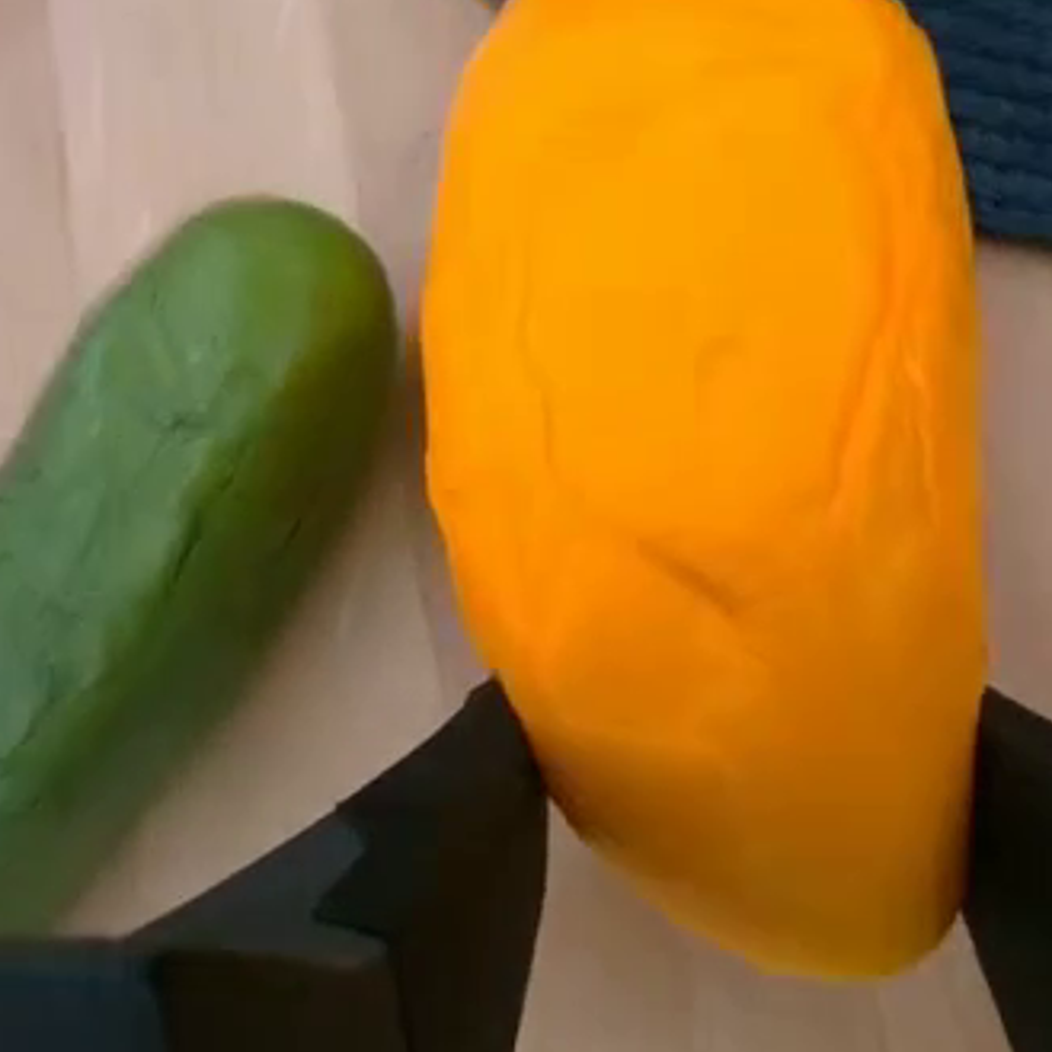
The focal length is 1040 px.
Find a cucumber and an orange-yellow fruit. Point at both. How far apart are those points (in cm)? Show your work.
Cucumber: pixel (71, 634), depth ≈ 11.1 cm
Orange-yellow fruit: pixel (701, 366), depth ≈ 8.4 cm
Offset in the image plane ≈ 7.1 cm
Depth offset = 11.1 − 8.4 = 2.7 cm
Distance = √(offset in the image plane² + depth offset²) = √(7.1² + 2.7²) = 7.6 cm
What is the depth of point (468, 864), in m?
0.072
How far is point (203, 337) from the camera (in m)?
0.114
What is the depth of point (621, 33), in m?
0.094
